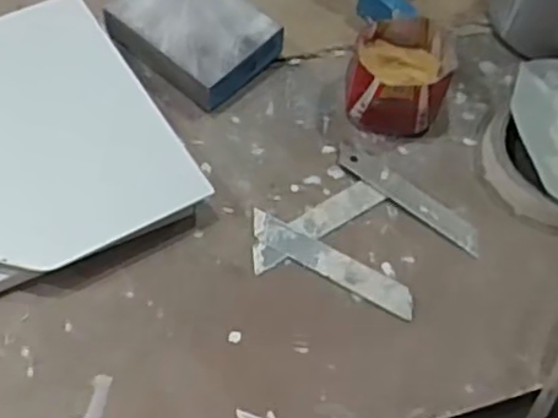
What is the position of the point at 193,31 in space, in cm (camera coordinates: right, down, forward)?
(-5.4, -11.2, 46.6)

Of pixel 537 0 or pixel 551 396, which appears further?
pixel 537 0

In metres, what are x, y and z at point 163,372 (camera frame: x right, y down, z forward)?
(-0.059, 0.083, 0.380)

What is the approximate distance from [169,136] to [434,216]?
16.3cm

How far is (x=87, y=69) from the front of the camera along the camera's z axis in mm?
447

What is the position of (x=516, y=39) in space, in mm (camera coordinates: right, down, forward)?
(161, -115, 516)

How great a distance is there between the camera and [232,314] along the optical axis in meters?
0.401

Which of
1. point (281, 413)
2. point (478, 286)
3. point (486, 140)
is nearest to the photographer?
point (281, 413)

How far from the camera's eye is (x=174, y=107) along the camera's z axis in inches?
18.49

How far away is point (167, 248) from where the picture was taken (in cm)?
41.6

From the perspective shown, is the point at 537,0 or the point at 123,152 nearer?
the point at 123,152

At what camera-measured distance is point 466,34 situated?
53.7cm

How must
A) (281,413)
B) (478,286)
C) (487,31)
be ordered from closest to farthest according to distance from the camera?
(281,413) → (478,286) → (487,31)

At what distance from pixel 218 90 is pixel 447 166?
149mm

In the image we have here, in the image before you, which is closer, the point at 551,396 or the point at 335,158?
the point at 551,396

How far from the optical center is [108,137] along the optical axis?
43.5 cm

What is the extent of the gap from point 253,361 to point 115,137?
15.3 centimetres

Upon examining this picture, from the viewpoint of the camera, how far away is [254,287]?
41.0 centimetres

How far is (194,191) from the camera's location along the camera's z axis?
0.415 metres

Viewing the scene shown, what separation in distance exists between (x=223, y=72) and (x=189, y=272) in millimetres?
127

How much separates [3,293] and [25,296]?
0.45 inches

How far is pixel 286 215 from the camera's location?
0.437 metres

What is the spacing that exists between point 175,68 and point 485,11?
0.226 metres
